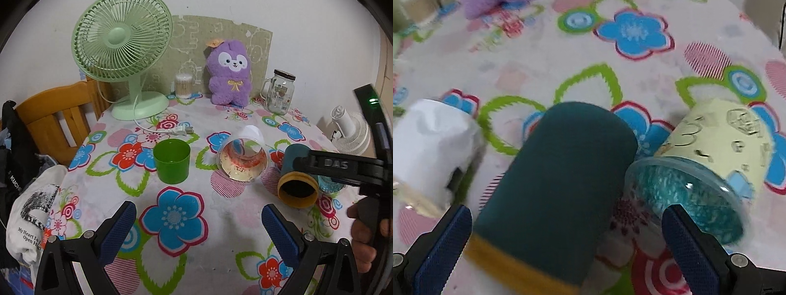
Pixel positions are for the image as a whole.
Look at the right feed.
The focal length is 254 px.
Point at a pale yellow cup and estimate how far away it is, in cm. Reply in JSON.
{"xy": [712, 153], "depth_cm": 9.8}
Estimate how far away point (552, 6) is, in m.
0.307
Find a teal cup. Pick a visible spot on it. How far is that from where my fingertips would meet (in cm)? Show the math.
Where the fingertips would meet: at (568, 207), depth ~ 12.9 cm
Teal cup: at (556, 194), depth ~ 11.8 cm
Forward = object depth - fingertip depth = 11.8 - 12.9 = -1.1 cm
Right of the fingertips ~ -0.6 cm
Down from the fingertips ~ -1.0 cm
Total distance = sqrt(forward**2 + right**2 + down**2) = sqrt((-1.1)**2 + (-0.6)**2 + (-1.0)**2) = 1.6 cm
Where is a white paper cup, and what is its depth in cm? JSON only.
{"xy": [429, 148], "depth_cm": 14.2}
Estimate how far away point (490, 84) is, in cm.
24.3
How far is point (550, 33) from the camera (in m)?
0.272
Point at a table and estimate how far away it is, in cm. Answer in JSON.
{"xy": [650, 87], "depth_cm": 20.9}
